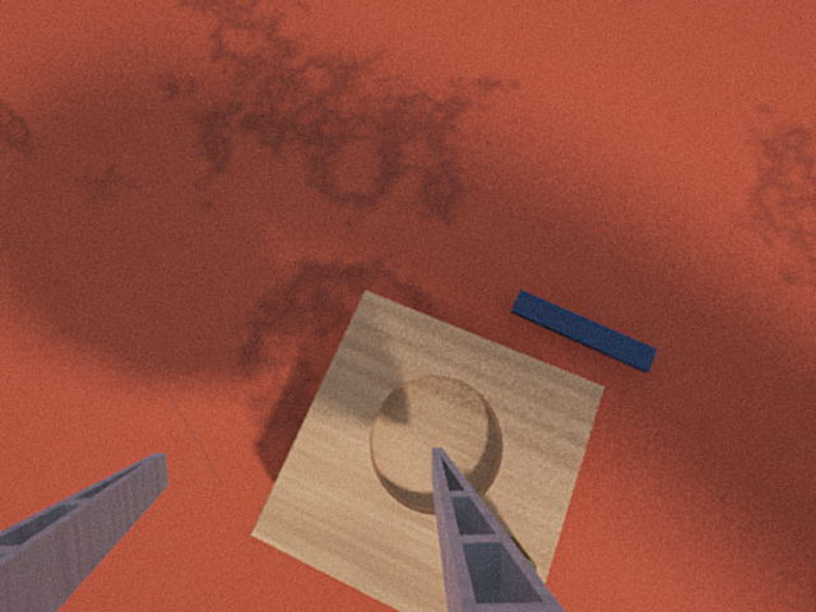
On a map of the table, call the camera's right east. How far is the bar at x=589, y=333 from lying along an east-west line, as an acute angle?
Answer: Roughly 26°
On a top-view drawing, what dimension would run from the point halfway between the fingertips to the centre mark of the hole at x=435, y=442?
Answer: Roughly 39 millimeters
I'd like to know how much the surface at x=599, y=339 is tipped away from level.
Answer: Roughly 0°
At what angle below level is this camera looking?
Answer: Roughly 75°
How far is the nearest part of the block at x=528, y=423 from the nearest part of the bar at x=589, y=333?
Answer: Roughly 22 millimeters
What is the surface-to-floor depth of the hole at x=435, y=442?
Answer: Roughly 9 millimeters
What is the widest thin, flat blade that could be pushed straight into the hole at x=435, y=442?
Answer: Roughly 43 millimeters
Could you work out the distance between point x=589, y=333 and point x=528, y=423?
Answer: Roughly 62 millimeters
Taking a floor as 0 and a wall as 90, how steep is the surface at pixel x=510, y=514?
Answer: Roughly 0°
